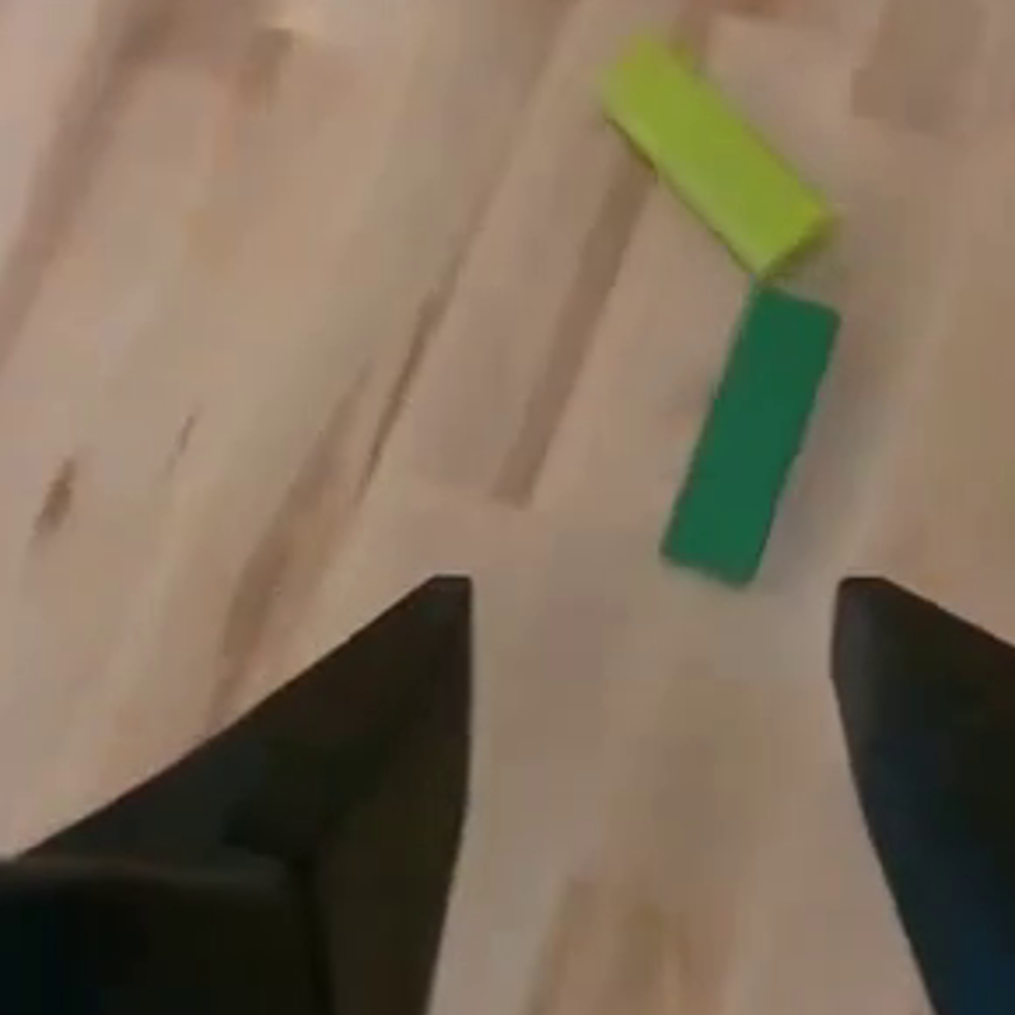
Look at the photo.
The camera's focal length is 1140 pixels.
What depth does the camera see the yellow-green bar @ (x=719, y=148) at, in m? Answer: The depth is 0.31 m.
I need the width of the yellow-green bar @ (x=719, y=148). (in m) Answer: Somewhere near 0.03 m.
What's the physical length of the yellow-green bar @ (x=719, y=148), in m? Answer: It's about 0.08 m long.
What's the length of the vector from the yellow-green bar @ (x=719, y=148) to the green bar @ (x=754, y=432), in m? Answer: Straight line: 0.08 m.
